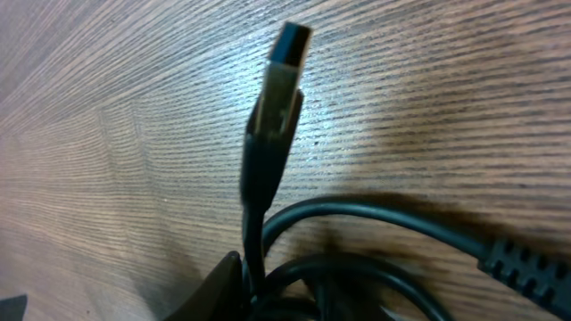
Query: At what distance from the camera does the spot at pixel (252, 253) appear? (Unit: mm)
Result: Around 81 mm.
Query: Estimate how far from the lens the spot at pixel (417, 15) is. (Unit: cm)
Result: Around 7.0 cm.
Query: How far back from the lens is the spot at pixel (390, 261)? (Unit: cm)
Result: Around 8.5 cm.
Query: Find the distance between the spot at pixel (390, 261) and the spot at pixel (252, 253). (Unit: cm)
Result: Around 4.1 cm.
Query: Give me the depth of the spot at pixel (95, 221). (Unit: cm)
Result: Around 19.7 cm.
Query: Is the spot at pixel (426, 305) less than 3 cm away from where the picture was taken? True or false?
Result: False.
